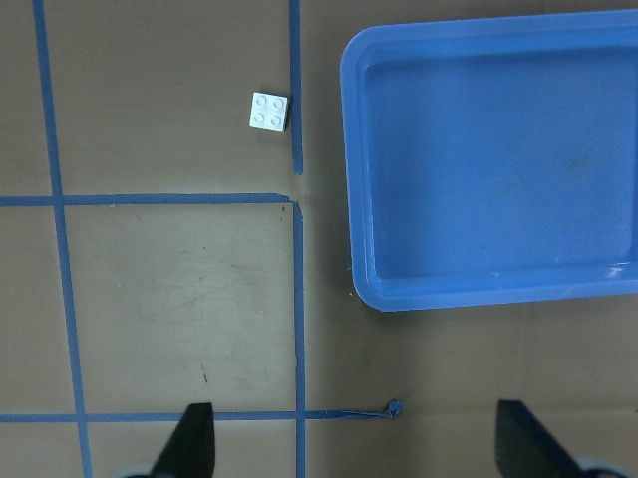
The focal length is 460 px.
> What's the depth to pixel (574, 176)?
Roughly 46.3 cm from the viewpoint.
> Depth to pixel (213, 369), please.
Roughly 49.7 cm.
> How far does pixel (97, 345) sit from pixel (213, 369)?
It's about 12.6 cm.
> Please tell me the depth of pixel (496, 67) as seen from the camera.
It's about 44.3 cm away.
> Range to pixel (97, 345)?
Roughly 49.0 cm from the viewpoint.
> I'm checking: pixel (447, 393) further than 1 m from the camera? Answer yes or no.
no
